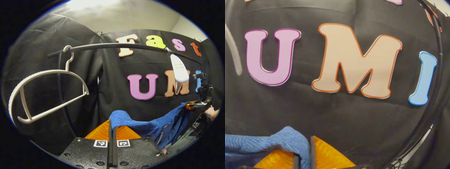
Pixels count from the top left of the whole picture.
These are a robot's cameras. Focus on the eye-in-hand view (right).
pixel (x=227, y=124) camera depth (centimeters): 39.9
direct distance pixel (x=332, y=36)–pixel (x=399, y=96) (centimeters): 40.2
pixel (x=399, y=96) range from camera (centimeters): 48.5
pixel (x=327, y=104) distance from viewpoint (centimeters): 45.8
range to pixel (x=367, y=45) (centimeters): 43.4
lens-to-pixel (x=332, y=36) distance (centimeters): 41.3
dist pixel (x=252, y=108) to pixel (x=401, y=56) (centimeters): 72.7
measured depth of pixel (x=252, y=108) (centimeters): 43.0
